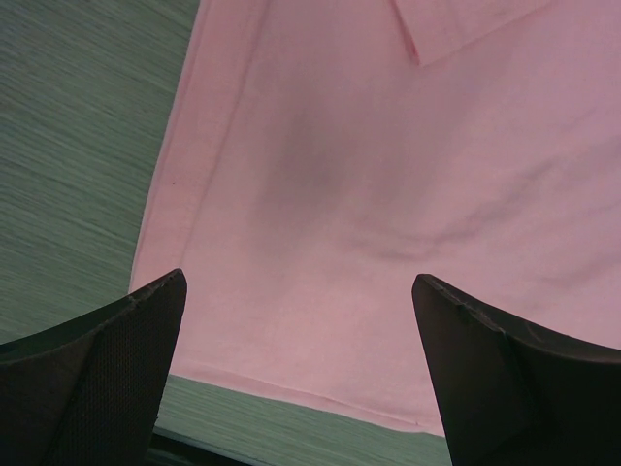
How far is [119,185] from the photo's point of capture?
0.19 m

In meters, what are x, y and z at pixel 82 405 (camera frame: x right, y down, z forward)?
(-0.048, 0.036, 0.079)

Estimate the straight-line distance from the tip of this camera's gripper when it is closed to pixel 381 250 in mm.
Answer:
79

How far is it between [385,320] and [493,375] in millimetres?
145

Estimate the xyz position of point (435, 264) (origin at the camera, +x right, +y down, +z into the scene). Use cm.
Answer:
(7.1, 1.7, 22.0)

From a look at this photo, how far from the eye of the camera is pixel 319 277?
219 mm

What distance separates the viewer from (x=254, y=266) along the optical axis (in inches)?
8.44

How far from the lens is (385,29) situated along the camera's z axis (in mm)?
174

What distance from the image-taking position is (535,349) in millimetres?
74

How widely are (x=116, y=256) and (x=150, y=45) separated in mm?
110

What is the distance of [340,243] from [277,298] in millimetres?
50

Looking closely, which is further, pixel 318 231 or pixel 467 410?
pixel 318 231

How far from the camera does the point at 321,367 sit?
24.2cm

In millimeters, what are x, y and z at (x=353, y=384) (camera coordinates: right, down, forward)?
(28, 98, 249)

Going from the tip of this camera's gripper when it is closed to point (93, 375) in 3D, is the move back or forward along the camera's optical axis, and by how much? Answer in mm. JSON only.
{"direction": "back", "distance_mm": 66}

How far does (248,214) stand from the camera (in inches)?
7.99

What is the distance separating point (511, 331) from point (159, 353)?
0.10 m

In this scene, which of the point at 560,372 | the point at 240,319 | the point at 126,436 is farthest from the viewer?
the point at 240,319

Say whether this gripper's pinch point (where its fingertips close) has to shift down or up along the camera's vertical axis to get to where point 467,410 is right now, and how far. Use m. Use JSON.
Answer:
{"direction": "down", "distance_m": 0.029}

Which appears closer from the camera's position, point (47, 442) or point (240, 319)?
point (47, 442)

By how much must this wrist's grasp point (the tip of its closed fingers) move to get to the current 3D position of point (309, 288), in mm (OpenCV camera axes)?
(2, 13, 72)

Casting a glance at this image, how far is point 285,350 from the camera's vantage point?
0.776 ft

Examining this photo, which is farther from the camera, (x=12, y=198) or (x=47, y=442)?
(x=12, y=198)

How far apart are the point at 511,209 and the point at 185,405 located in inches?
9.21

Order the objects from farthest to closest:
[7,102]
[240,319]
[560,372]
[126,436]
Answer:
[240,319] → [7,102] → [126,436] → [560,372]

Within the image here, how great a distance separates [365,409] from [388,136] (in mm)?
180

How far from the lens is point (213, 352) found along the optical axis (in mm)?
234
